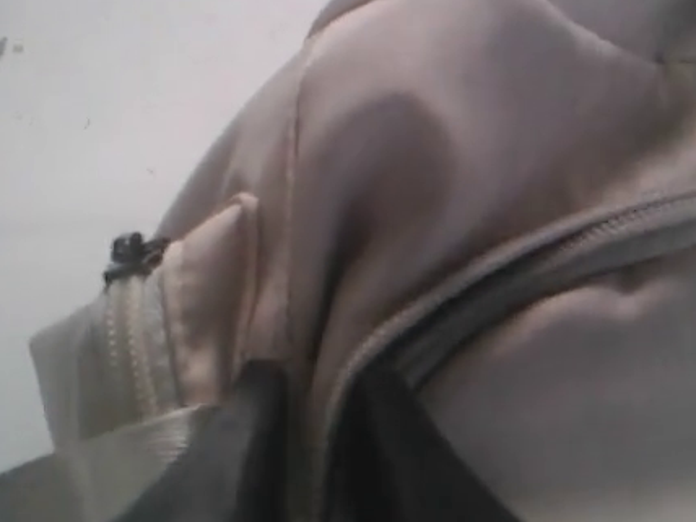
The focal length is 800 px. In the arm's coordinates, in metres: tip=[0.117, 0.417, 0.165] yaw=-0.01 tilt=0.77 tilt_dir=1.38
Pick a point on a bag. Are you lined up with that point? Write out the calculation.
Bag: pixel (534, 103)
Spot straight below the gripper: (222, 489)
Offset right in the image ≈ 0.034 m
Offset up in the image ≈ 0.053 m
Image right, in the arm's axes = (cos(yaw), sin(yaw)) = (cos(-0.01), sin(-0.01)) = (1.000, -0.010)
Image up, in the arm's axes = (-sin(yaw), cos(yaw)) = (0.010, 1.000)
Move = offset right × image right + offset up × image up = 0.034 × (1.000, -0.010) + 0.053 × (0.010, 1.000) = (0.035, 0.053) m
New position = tip + move = (0.117, 0.417) + (0.035, 0.053) = (0.152, 0.470) m
Length of the move = √(0.035² + 0.053²) = 0.064 m
Lined up (within 0.02 m)? 0.064 ≥ 0.02, so no
